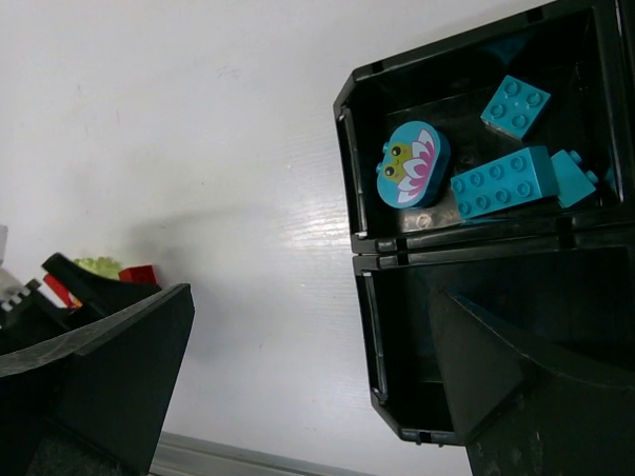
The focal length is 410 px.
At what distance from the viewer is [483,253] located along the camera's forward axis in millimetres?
230

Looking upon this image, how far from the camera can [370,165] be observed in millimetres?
309

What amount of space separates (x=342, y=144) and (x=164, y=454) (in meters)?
0.43

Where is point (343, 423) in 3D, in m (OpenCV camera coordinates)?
(0.024, 0.167, 0.369)

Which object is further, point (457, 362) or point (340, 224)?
point (340, 224)

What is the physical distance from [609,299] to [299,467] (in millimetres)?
310

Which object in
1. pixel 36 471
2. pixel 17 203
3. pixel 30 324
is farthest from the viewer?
pixel 17 203

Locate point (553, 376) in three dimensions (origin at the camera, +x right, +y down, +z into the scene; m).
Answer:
(0.041, 0.024, 0.070)

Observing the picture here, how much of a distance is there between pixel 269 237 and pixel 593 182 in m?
0.27

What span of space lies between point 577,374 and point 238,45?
41.5 cm

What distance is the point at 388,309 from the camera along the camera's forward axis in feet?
1.02

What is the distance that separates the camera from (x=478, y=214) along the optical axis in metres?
0.28

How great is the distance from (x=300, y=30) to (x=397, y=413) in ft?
1.07

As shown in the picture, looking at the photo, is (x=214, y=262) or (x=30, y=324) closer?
(x=30, y=324)

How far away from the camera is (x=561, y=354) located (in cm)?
8.5

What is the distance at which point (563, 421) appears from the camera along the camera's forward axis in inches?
2.54

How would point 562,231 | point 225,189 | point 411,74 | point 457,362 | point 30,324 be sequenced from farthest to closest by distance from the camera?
point 225,189 > point 30,324 > point 411,74 > point 562,231 > point 457,362

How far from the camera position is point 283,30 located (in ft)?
1.25

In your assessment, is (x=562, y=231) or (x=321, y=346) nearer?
(x=562, y=231)

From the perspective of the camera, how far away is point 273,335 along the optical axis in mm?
401

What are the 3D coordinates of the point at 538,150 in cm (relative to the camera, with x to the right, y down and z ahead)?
(13.3, -5.3, 24.4)

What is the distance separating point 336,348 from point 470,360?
0.27 metres

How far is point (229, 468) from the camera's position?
44.7cm
